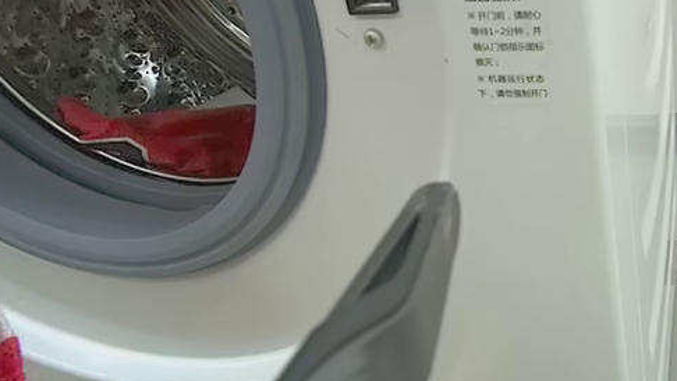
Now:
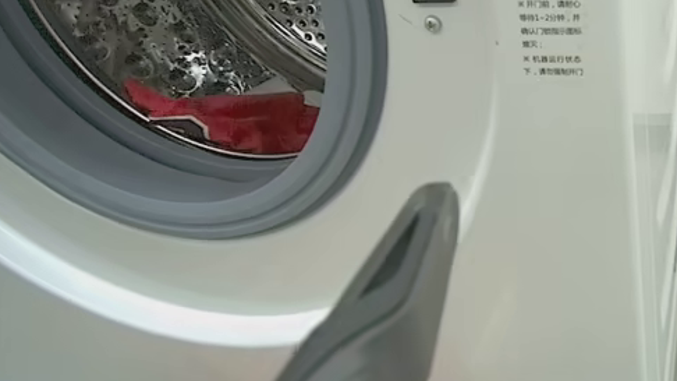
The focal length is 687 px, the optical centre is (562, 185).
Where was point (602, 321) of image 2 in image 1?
[581, 365]
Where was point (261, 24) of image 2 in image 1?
[220, 29]
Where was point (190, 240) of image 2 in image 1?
[124, 278]
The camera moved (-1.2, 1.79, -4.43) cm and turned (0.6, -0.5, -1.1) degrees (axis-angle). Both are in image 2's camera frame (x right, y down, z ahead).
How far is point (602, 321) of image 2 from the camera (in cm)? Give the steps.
Same point in image 1: (581, 365)
Lens distortion: small
Corrected for the turn = (581, 365) rotated by (-0.6, 0.5, 1.1) degrees = (584, 373)
Shift in y = 373 - 321 = 52 px
Pixels from centre = 373 - 185 = 188 px
Depth = (focal length × move down - pixels from centre × move ahead) / shift = (687 × 1.79 - 188 × (-4.43)) / 52 = (1229.73 - (-832.84)) / 52 = 2062.57 / 52 = 39.7 cm
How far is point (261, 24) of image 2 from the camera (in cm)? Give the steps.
Same point in image 1: (220, 29)
Lens distortion: small
Corrected for the turn = (220, 29) rotated by (-0.6, 0.5, 1.1) degrees = (231, 31)
Shift in x = 231 - 261 = -30 px
Pixels from centre = 231 - 562 = -331 px
Depth = (focal length × move right - pixels from centre × move ahead) / shift = (687 × (-1.2) - (-331) × (-4.43)) / (-30) = (-824.4 - 1466.33) / (-30) = -2290.73 / (-30) = 76.4 cm
